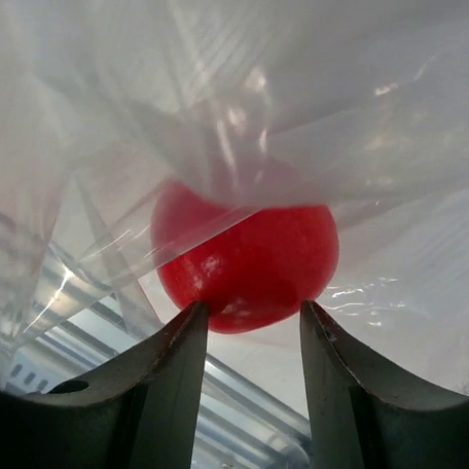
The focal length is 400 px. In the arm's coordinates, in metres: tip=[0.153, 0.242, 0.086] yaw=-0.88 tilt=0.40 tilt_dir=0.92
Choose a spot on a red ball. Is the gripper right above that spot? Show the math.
Red ball: at (254, 273)
Going straight down, the gripper lands at: (254, 290)
Gap right in the image ≈ -0.001 m
Gap up in the image ≈ 0.007 m
Image right, in the arm's axes = (cos(yaw), sin(yaw)) = (cos(-0.88), sin(-0.88)) = (0.637, -0.771)
Image up, in the arm's axes = (-sin(yaw), cos(yaw)) = (0.771, 0.637)
Move = gap right × image right + gap up × image up = -0.001 × (0.637, -0.771) + 0.007 × (0.771, 0.637) = (0.005, 0.005) m
Goal = tip + move = (0.153, 0.242) + (0.005, 0.005) = (0.158, 0.247) m
Distance to move = √(0.005² + 0.005²) = 0.007 m
Lined up (within 0.02 m)? 0.007 < 0.02, so yes
